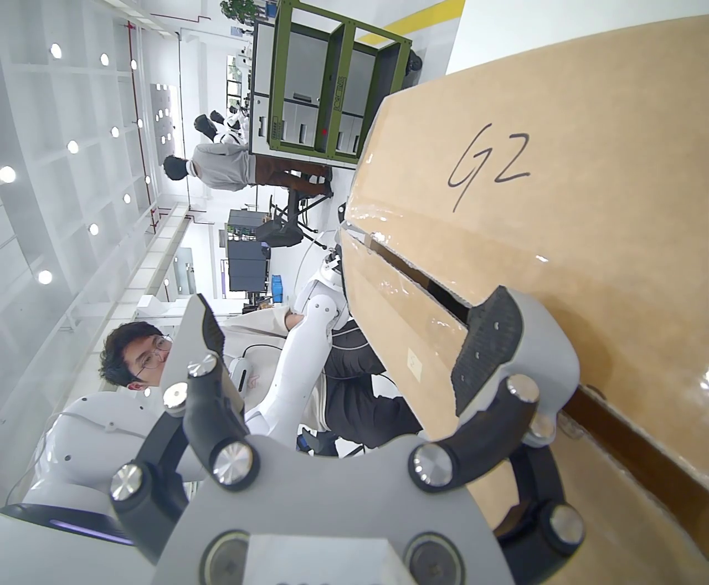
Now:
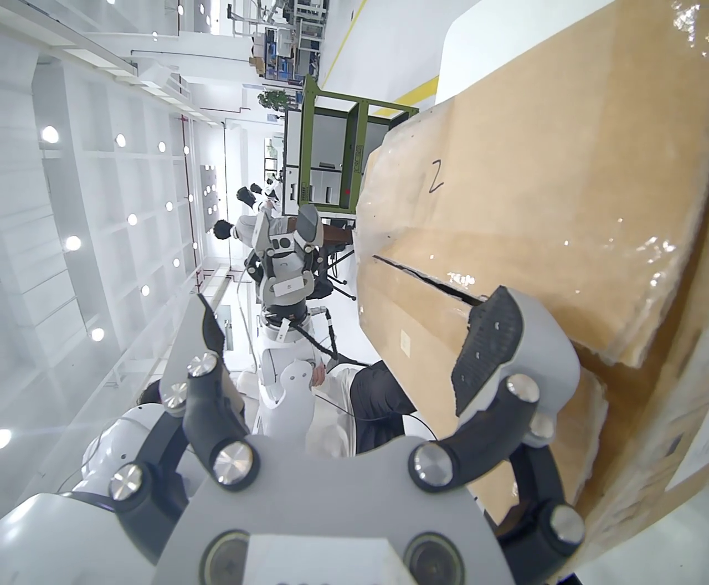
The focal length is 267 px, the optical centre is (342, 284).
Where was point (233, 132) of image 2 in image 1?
[189, 45]
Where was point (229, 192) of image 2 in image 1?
[185, 119]
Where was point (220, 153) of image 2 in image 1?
[174, 70]
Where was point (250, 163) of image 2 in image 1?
[209, 86]
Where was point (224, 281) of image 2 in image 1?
[183, 221]
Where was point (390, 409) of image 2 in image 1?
[362, 371]
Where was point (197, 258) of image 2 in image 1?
[151, 195]
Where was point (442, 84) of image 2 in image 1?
[467, 14]
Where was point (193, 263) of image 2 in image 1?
[146, 200]
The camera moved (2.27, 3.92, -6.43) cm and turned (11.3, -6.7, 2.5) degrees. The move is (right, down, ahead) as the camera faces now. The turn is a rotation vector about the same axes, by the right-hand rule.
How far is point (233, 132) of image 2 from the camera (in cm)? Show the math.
Same point in image 1: (189, 45)
Lens distortion: too large to triangulate
Depth by eye ≈ 596.4 cm
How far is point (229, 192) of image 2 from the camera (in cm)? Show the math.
Same point in image 1: (185, 119)
Lens distortion: too large to triangulate
Depth by eye ≈ 637.2 cm
